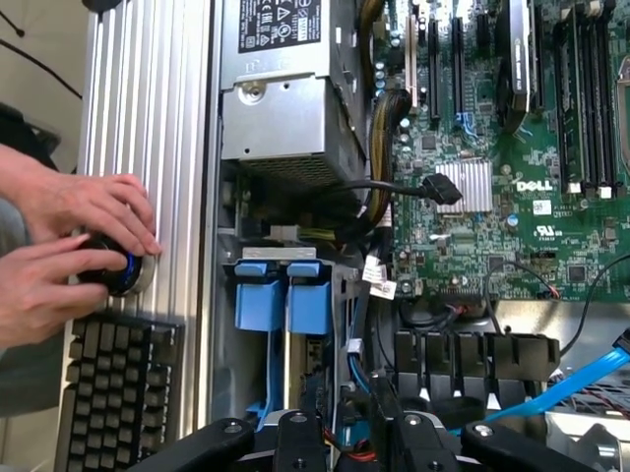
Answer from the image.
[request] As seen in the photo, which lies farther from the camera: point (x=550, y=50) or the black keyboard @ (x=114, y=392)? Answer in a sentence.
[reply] The black keyboard @ (x=114, y=392) lies farther out.
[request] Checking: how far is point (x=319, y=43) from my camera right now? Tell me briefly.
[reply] Roughly 216 millimetres from the viewpoint.
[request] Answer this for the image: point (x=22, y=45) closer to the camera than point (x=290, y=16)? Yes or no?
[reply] No.
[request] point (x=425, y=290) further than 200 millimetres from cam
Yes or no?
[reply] Yes.
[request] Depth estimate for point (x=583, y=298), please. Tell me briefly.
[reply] Estimated at 301 millimetres.
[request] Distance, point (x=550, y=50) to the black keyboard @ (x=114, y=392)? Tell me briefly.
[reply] Best guess: 507 millimetres.
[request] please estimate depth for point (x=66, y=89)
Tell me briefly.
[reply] Close to 1426 millimetres.
